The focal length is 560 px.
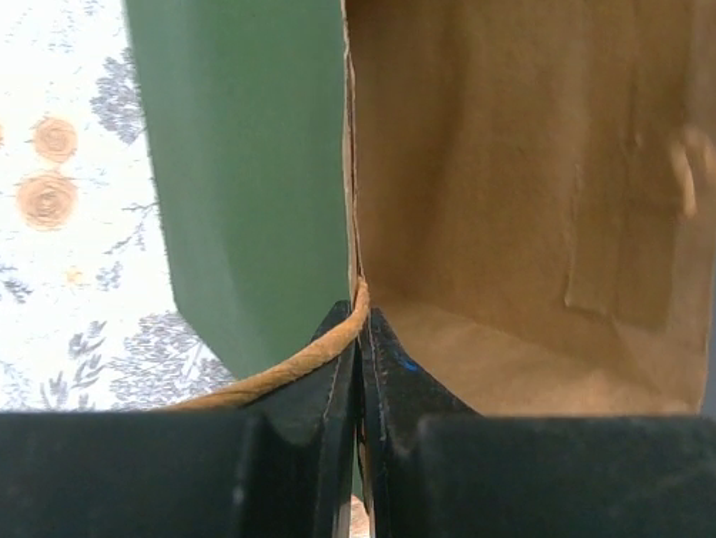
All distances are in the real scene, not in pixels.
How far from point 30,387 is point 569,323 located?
337mm

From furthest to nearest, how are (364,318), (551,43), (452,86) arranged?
1. (452,86)
2. (551,43)
3. (364,318)

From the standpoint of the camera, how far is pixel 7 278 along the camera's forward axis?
0.361 m

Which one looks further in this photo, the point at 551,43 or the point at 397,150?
the point at 397,150

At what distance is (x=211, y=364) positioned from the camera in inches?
15.39

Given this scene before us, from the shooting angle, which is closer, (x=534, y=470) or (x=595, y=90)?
(x=534, y=470)

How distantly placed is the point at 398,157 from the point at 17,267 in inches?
10.33

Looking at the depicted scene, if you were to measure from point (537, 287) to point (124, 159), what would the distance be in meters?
0.284

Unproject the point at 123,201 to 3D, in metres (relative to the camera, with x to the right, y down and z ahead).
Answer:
(-0.157, -0.045, 0.374)

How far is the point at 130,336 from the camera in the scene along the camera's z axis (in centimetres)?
37.9

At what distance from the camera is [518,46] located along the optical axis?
0.221 metres

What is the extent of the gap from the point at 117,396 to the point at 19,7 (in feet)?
0.859

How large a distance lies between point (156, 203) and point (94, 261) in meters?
0.055

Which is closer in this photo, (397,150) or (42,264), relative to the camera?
(397,150)

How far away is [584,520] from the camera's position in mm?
30

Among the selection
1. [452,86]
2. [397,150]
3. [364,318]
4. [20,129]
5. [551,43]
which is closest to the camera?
[364,318]

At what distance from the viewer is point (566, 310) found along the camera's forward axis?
0.216 m

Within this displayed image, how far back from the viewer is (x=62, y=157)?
36.5 centimetres

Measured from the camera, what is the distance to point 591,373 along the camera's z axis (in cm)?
20.5

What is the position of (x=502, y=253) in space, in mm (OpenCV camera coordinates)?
(61, -7, 234)

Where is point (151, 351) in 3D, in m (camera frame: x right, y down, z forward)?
(-0.140, 0.056, 0.382)

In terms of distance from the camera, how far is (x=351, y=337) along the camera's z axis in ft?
0.379

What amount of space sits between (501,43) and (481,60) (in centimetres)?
1.1
